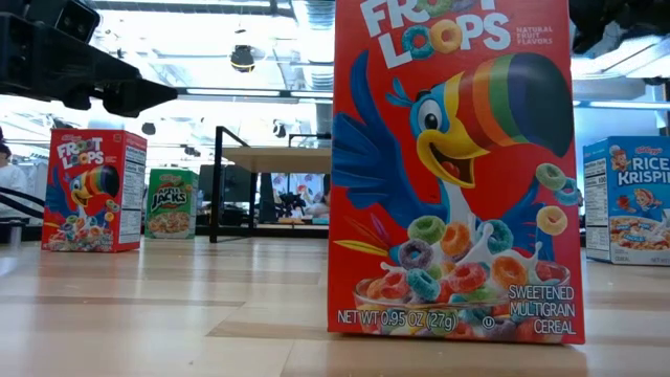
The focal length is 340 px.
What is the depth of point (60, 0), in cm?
33.9
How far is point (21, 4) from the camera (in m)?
0.370
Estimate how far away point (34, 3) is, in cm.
33.9
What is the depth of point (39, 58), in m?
0.293
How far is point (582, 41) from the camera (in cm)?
45.6
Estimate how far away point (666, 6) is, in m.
0.377
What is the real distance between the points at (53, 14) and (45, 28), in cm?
6.2
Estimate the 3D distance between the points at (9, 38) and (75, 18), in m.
0.108
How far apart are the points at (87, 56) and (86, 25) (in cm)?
10.1
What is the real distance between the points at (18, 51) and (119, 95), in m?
0.127
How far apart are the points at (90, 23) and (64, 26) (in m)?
0.034
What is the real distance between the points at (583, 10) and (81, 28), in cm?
59.3
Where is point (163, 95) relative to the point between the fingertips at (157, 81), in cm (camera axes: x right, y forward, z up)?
-1.2, 3.8, -0.5
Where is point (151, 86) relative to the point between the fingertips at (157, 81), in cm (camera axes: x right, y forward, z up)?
-2.8, 4.0, 0.6
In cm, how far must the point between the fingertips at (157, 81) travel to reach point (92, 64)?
6.2
